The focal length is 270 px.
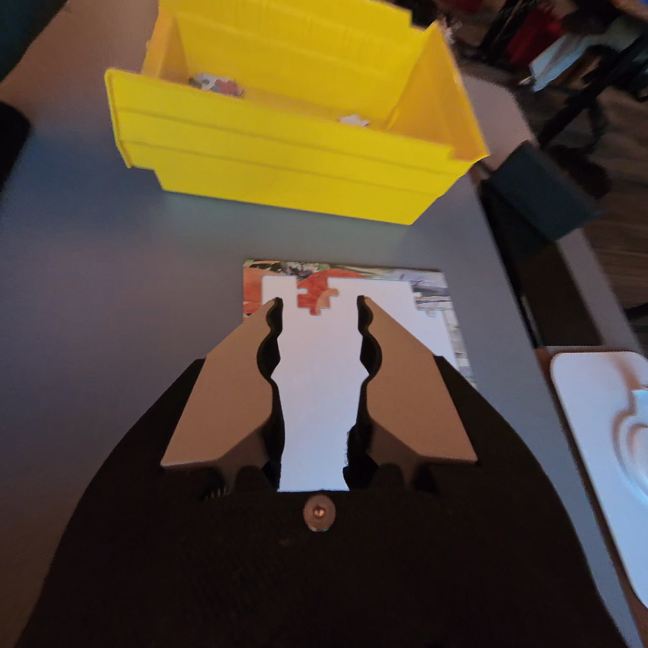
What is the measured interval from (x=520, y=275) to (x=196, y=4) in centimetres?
46.2

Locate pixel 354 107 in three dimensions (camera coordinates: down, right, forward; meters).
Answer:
(-0.293, 0.041, 0.369)

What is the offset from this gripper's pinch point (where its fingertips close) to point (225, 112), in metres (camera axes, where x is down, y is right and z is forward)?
(-0.133, -0.067, 0.035)

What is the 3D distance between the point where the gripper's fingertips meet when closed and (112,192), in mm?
234

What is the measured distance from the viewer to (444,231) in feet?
1.10

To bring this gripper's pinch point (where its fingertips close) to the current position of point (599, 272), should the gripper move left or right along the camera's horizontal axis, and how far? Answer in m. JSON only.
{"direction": "right", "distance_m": 0.393}

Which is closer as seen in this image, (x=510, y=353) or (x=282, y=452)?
(x=282, y=452)

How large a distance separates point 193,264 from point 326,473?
0.20 m

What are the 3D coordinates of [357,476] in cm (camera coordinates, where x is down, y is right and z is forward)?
(11.7, 2.6, 20.8)

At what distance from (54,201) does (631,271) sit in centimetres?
261.4

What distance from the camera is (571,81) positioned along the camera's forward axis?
7.701 ft

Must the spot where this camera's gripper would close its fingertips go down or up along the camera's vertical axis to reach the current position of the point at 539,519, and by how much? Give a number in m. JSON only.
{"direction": "down", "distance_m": 0.051}

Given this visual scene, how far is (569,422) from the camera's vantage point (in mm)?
275

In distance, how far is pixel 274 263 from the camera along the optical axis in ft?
0.85

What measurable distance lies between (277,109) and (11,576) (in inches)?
12.52

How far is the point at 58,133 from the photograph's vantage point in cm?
25.2

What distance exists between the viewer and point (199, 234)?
0.25 m

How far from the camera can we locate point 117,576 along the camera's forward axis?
0.140 ft

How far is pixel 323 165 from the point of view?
0.23m

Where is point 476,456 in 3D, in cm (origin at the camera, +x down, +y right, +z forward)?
(3.1, 3.6, 6.3)

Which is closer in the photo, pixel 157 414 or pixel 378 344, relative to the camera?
pixel 157 414

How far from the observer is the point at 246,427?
7.0 cm

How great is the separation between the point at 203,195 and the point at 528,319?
1.267 ft

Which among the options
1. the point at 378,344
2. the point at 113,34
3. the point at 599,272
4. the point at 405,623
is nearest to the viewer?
the point at 405,623

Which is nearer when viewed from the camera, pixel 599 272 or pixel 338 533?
pixel 338 533

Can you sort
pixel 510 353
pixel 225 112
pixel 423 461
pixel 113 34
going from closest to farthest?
pixel 423 461, pixel 225 112, pixel 510 353, pixel 113 34

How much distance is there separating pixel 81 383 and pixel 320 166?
0.25 meters
